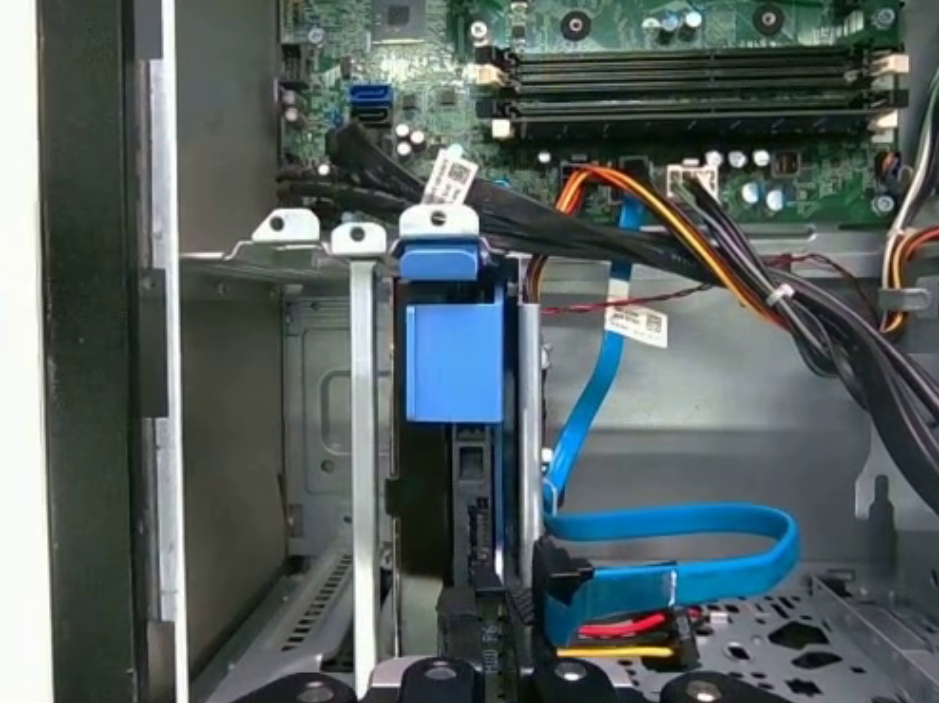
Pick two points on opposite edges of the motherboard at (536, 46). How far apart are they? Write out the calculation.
Physical size ≈ 24.3 cm
Opposite edges: (282, 46), (900, 46)
Size in the image = 900 − 282 = 618 px
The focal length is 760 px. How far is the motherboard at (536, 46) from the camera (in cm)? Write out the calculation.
Distance = focal length × physical size ÷ size in the image = 760 × 24.3 ÷ 618 = 29.9 cm
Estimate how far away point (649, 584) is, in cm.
16.5
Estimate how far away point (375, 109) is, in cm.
30.6
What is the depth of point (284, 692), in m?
0.104
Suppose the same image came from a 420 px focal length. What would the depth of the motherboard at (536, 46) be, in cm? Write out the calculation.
Distance = focal length × physical size ÷ size in the image = 420 × 24.3 ÷ 618 = 16.5 cm
